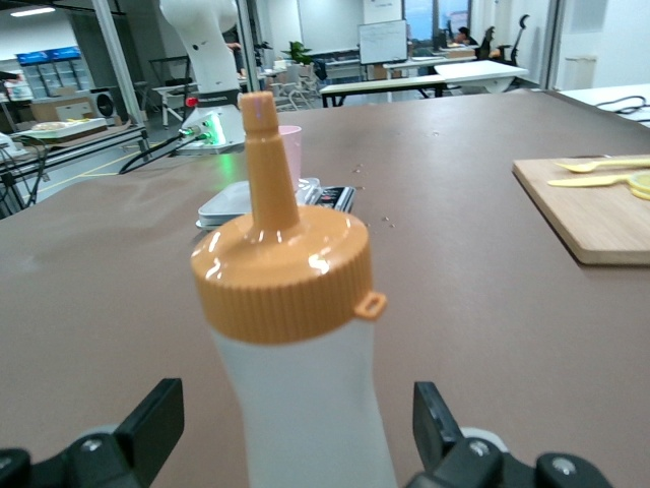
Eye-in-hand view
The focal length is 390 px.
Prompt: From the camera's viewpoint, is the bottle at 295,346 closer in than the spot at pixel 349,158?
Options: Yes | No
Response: Yes

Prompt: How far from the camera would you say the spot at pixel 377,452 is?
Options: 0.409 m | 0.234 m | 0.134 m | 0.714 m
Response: 0.134 m

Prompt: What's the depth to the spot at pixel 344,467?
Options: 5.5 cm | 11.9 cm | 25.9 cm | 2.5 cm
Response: 11.9 cm

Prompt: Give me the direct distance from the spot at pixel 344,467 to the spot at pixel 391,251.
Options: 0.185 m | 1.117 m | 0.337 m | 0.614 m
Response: 0.337 m

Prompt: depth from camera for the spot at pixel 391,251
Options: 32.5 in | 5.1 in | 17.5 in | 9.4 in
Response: 17.5 in

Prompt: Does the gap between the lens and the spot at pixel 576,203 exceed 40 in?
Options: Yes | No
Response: No

